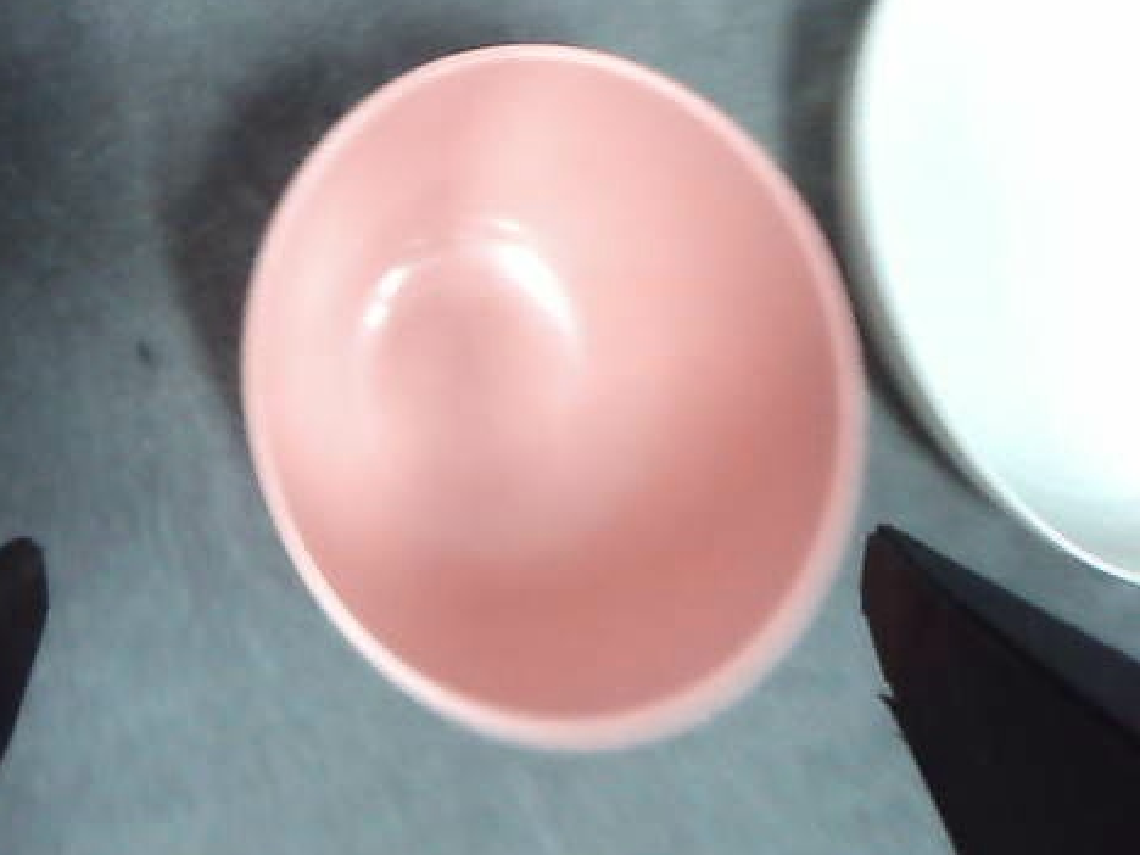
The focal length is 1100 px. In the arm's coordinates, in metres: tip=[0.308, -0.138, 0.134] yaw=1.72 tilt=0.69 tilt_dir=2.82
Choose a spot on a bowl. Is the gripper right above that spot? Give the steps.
Bowl: at (551, 393)
Spot straight below the gripper: (336, 569)
Error right in the picture ≈ 0.059 m
Error up in the picture ≈ 0.039 m
Picture right, in the arm's axes = (cos(yaw), sin(yaw)) = (cos(1.72), sin(1.72)) = (-0.149, 0.989)
Picture up, in the arm's axes = (-sin(yaw), cos(yaw)) = (-0.989, -0.149)
Move = error right × picture right + error up × picture up = 0.059 × (-0.149, 0.989) + 0.039 × (-0.989, -0.149) = (-0.047, 0.053) m
Goal = tip + move = (0.308, -0.138) + (-0.047, 0.053) = (0.261, -0.085) m
Distance to move = √((-0.047)² + 0.053²) = 0.071 m
Lined up (within 0.02 m)? 0.071 ≥ 0.02, so no
